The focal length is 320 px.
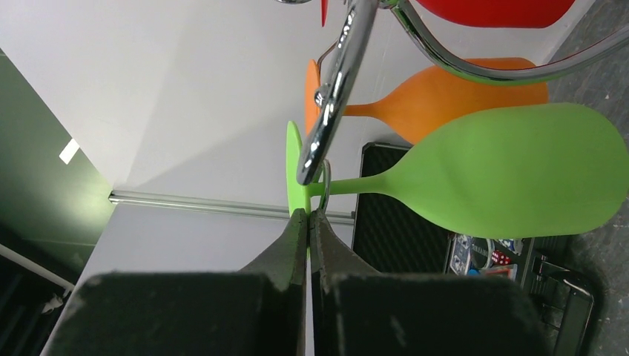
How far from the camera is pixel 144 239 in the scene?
0.90m

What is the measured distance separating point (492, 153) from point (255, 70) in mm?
512

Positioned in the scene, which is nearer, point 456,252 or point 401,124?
point 401,124

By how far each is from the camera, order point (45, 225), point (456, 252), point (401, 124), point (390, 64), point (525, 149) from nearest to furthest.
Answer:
point (525, 149), point (401, 124), point (390, 64), point (456, 252), point (45, 225)

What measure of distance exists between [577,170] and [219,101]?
2.013 ft

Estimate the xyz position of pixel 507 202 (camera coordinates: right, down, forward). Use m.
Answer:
(0.088, 0.010, 0.144)

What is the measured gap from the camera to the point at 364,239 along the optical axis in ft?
2.36

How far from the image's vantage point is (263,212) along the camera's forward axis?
0.95 m

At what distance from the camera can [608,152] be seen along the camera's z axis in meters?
0.14

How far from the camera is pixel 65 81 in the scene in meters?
0.64

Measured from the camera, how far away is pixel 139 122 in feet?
2.35

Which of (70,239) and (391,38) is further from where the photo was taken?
(70,239)

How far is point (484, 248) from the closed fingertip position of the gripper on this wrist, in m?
0.44

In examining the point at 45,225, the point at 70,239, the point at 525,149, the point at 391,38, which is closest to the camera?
the point at 525,149

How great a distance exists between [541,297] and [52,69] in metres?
0.90

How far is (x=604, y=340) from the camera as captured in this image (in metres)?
0.35

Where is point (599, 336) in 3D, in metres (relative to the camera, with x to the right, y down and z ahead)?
(0.318, 0.174, 0.353)

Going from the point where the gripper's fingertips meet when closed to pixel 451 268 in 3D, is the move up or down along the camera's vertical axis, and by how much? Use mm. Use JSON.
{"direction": "down", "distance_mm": 151}

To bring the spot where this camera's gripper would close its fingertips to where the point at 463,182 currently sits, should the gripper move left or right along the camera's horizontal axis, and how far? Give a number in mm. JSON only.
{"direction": "right", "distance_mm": 70}

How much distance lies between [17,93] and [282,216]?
871 millimetres

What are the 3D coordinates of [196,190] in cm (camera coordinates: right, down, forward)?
(-33.3, 3.4, 92.0)

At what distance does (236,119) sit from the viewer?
68.5 centimetres

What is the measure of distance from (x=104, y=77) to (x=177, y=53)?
17.7cm

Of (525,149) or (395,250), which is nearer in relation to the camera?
(525,149)

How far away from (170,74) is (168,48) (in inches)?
2.24

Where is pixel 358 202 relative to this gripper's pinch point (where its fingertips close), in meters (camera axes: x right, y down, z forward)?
(0.103, 0.034, 0.564)

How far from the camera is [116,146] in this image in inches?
31.10
